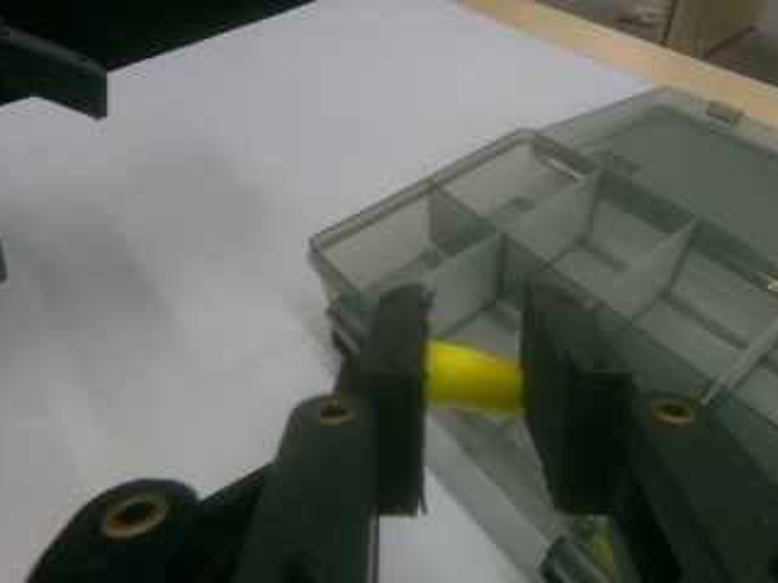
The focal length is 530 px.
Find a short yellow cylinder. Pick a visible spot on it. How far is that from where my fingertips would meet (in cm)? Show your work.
Where the fingertips would meet: at (469, 323), depth ≈ 11.2 cm
Short yellow cylinder: at (470, 380), depth ≈ 9.1 cm
Ahead = object depth − fingertip depth = 9.1 − 11.2 = -2.1 cm
Right of the fingertips ≈ -0.1 cm
Down from the fingertips ≈ 0.9 cm
Straight-line distance = √(ahead² + right² + down²) = √((-2.1)² + (-0.1)² + 0.9²) = 2.3 cm
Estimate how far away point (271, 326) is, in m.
0.25
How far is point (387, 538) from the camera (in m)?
0.18
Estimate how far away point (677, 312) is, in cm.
23.5
